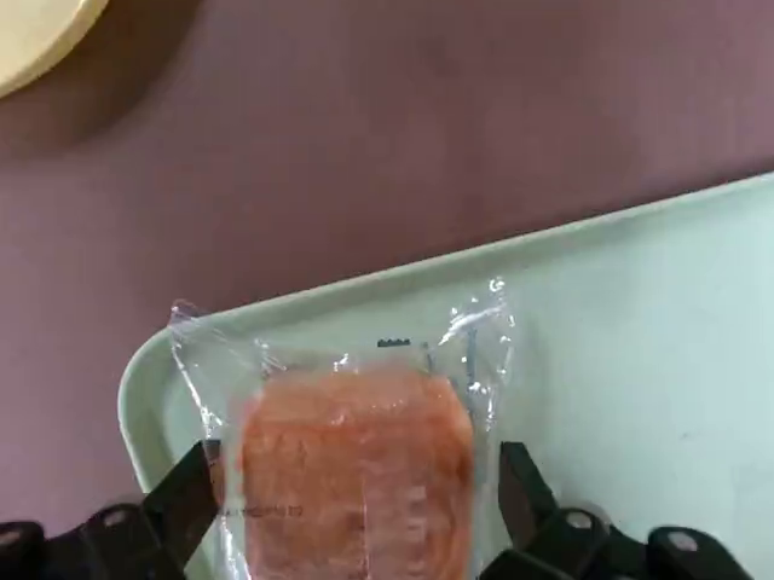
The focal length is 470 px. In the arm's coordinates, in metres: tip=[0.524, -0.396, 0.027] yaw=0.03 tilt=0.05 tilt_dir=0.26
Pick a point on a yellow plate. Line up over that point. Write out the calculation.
Yellow plate: pixel (41, 30)
Where the gripper would land: (364, 448)
Offset right in the picture ≈ -0.106 m
Offset up in the picture ≈ 0.138 m
Picture right, in the arm's axes = (cos(yaw), sin(yaw)) = (cos(0.03), sin(0.03)) = (1.000, 0.030)
Picture up, in the arm's axes = (-sin(yaw), cos(yaw)) = (-0.030, 1.000)
Move = offset right × picture right + offset up × picture up = -0.106 × (1.000, 0.030) + 0.138 × (-0.030, 1.000) = (-0.110, 0.135) m
Target = tip + move = (0.524, -0.396) + (-0.110, 0.135) = (0.414, -0.261) m
Distance to move = √((-0.110)² + 0.135²) = 0.174 m
Lined up before moving (within 0.02 m)? 0.174 ≥ 0.02, so no
